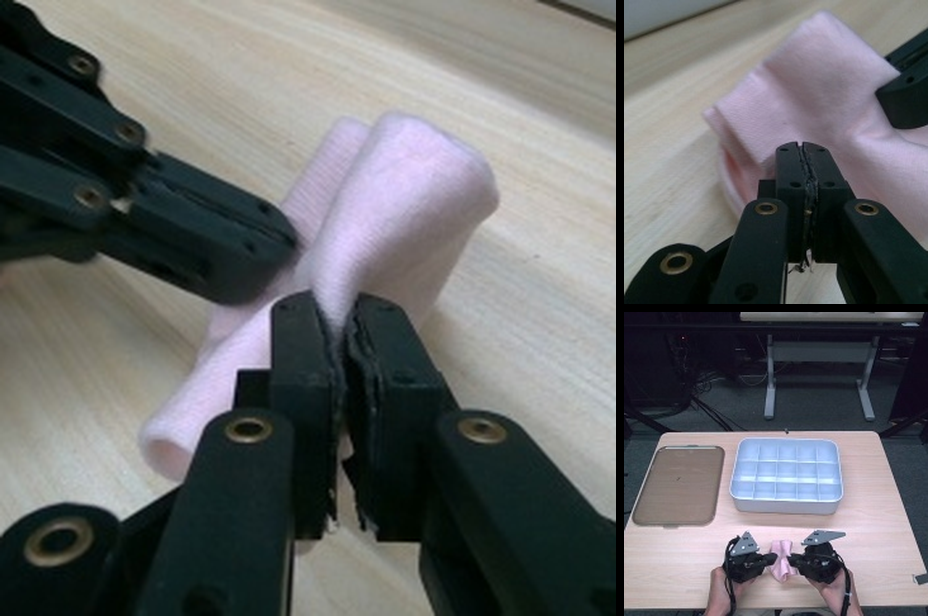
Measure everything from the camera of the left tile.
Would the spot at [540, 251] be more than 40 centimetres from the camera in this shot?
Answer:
No.
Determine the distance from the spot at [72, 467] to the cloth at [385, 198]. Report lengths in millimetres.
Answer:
~125 millimetres.
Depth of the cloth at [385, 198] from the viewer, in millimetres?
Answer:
~90 millimetres.
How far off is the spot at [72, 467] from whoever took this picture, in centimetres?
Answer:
~16 centimetres.
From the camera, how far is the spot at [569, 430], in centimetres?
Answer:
~14 centimetres.
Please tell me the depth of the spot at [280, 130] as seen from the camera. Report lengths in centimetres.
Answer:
~20 centimetres.
